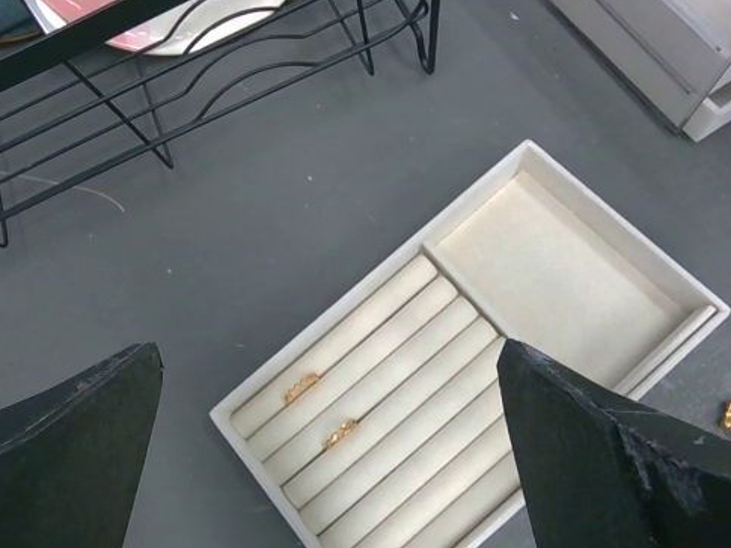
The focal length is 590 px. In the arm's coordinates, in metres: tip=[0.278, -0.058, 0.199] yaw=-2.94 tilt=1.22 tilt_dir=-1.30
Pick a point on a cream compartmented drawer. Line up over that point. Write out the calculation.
Cream compartmented drawer: pixel (367, 428)
Where the gripper would land: (392, 426)
Gap right in the image ≈ -0.013 m
Gap up in the image ≈ 0.000 m
Image right, in the arm's axes = (cos(yaw), sin(yaw)) = (cos(-2.94), sin(-2.94)) = (-0.980, -0.200)
Image up, in the arm's axes = (-sin(yaw), cos(yaw)) = (0.200, -0.980)
Move = gap right · image right + gap up · image up = -0.013 · (-0.980, -0.200) + 0.000 · (0.200, -0.980) = (0.013, 0.003) m
Goal = tip + move = (0.278, -0.058) + (0.013, 0.003) = (0.291, -0.055) m
Distance to move = √(0.013² + 0.003²) = 0.013 m
Lined up to begin with (within 0.02 m)? 0.013 < 0.02, so yes
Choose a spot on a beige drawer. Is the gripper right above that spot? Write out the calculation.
Beige drawer: pixel (685, 11)
Where the gripper would land: (392, 426)
Gap right in the image ≈ 0.155 m
Gap up in the image ≈ 0.186 m
Image right, in the arm's axes = (cos(yaw), sin(yaw)) = (cos(-2.94), sin(-2.94)) = (-0.980, -0.200)
Image up, in the arm's axes = (-sin(yaw), cos(yaw)) = (0.200, -0.980)
Move = gap right · image right + gap up · image up = 0.155 · (-0.980, -0.200) + 0.186 · (0.200, -0.980) = (-0.115, -0.213) m
Goal = tip + move = (0.278, -0.058) + (-0.115, -0.213) = (0.163, -0.271) m
Distance to move = √((-0.115)² + (-0.213)²) = 0.242 m
Lined up (within 0.02 m)? 0.242 ≥ 0.02, so no
